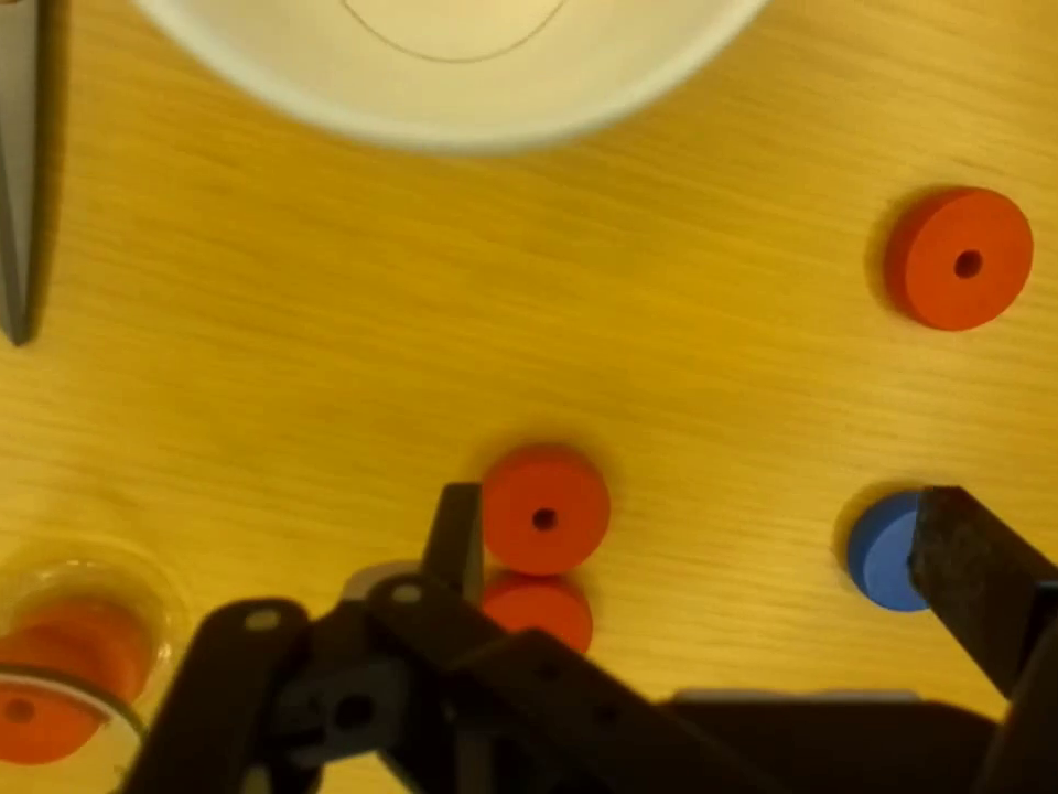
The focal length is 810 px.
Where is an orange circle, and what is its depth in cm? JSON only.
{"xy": [959, 257], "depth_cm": 21.3}
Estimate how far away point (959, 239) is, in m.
0.207
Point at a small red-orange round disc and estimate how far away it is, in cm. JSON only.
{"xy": [528, 602], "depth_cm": 23.2}
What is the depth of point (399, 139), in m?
0.085
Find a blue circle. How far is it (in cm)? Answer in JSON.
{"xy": [881, 536], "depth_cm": 23.6}
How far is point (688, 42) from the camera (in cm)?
9.2
